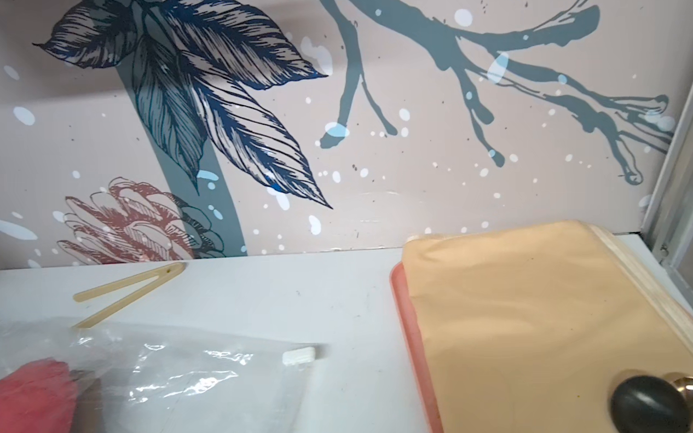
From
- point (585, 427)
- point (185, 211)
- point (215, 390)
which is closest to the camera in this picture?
point (585, 427)

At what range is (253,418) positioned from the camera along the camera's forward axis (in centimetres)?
33.6

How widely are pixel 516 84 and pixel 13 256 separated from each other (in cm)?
80.2

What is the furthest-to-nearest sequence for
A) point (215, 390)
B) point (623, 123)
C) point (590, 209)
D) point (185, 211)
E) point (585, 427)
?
point (185, 211) → point (590, 209) → point (623, 123) → point (215, 390) → point (585, 427)

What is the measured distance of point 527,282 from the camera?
0.398m

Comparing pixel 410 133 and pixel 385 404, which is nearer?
pixel 385 404

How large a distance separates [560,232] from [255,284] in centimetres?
39.7

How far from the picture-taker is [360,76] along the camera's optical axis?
0.452 metres

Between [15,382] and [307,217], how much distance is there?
34.3 centimetres

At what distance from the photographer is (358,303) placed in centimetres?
43.1

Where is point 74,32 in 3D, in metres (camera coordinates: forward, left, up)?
(0.470, 0.309, 0.193)

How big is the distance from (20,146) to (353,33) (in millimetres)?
481

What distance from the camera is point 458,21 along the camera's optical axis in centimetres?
40.9

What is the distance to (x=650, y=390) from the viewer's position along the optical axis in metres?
0.257

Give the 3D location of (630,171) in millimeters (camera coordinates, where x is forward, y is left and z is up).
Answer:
(450, -365, 54)

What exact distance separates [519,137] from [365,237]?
23.9 cm

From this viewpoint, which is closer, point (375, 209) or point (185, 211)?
point (375, 209)

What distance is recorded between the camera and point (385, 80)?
1.475ft

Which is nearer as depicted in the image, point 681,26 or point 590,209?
point 681,26

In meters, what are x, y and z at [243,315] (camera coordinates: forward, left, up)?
(0.449, 0.123, -0.113)

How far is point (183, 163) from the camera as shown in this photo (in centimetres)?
53.6

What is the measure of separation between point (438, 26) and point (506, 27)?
7.2cm

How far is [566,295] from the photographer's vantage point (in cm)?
37.4
